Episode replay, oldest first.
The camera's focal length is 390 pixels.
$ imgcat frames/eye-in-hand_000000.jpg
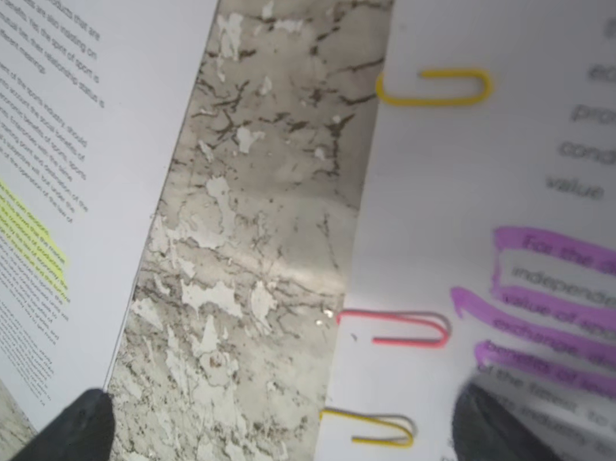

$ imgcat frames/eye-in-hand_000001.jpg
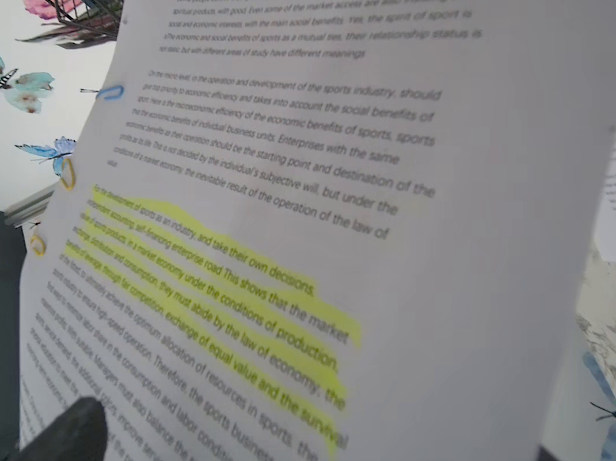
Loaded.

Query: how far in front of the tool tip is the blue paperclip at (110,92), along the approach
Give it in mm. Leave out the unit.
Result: 125
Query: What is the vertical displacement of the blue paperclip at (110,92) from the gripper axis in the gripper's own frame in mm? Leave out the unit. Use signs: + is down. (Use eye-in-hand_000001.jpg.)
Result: -45
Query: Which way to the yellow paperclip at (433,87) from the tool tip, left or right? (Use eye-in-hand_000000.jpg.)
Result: right
